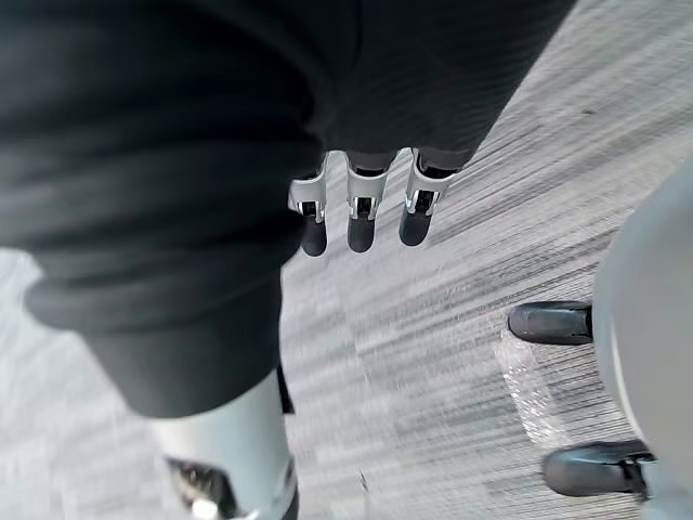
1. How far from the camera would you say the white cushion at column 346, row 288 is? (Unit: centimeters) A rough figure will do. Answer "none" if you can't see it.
none
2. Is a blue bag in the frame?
no
